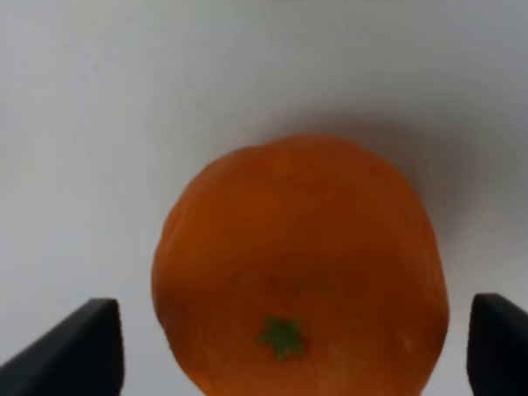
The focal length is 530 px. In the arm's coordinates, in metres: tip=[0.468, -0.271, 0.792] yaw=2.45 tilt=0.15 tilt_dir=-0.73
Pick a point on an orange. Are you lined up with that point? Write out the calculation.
Orange: at (301, 266)
Going straight down, the gripper lands at: (292, 320)
Error right in the picture ≈ 0.001 m
Error up in the picture ≈ 0.013 m
Picture right, in the arm's axes = (cos(yaw), sin(yaw)) = (cos(2.45), sin(2.45)) = (-0.770, 0.638)
Picture up, in the arm's axes = (-sin(yaw), cos(yaw)) = (-0.638, -0.770)
Move = error right × picture right + error up × picture up = 0.001 × (-0.770, 0.638) + 0.013 × (-0.638, -0.770) = (-0.009, -0.009) m
New position = tip + move = (0.468, -0.271) + (-0.009, -0.009) = (0.459, -0.280) m
Length of the move = √((-0.009)² + (-0.009)²) = 0.013 m
Lined up (within 0.02 m)? 0.013 < 0.02, so yes
